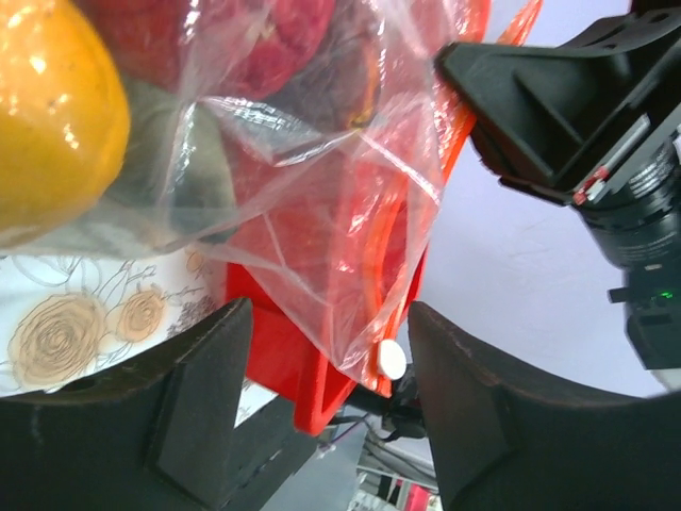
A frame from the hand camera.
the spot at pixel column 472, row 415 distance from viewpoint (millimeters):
78
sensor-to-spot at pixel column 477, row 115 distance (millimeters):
192
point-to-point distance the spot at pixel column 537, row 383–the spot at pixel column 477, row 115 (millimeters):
150
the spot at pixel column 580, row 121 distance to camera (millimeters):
201
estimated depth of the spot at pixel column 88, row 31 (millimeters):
70
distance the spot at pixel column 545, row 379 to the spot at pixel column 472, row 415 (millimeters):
15
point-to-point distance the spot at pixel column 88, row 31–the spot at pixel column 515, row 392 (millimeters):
93
